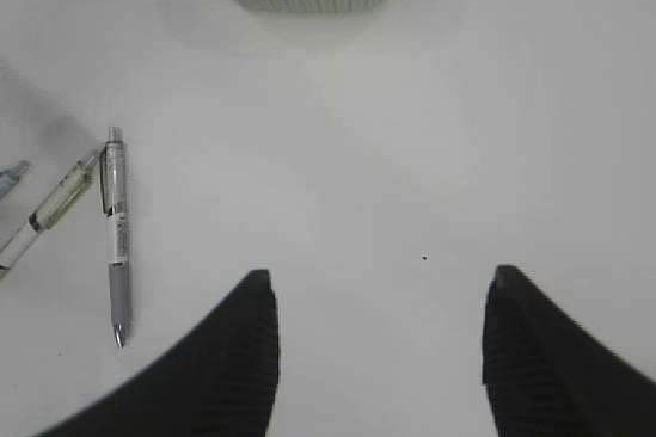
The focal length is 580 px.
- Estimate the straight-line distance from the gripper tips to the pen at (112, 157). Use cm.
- about 34.4 cm
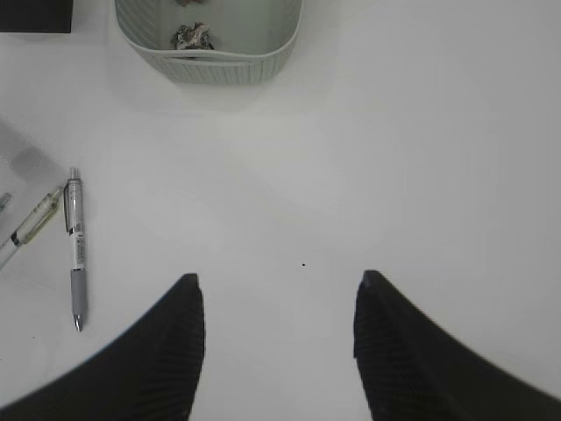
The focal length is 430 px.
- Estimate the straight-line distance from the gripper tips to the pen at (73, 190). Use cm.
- about 34.5 cm
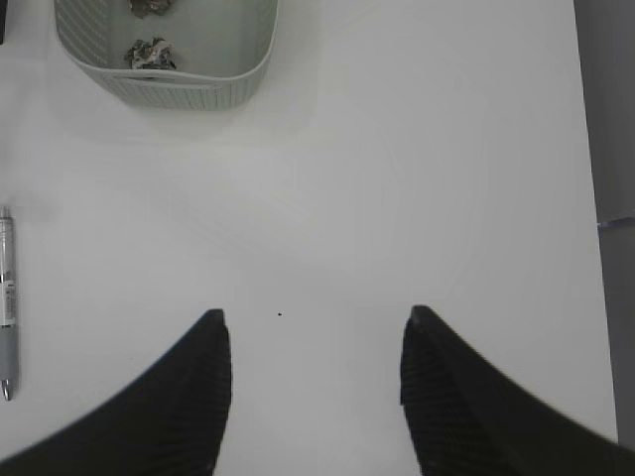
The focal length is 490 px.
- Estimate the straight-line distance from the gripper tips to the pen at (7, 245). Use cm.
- about 35.9 cm
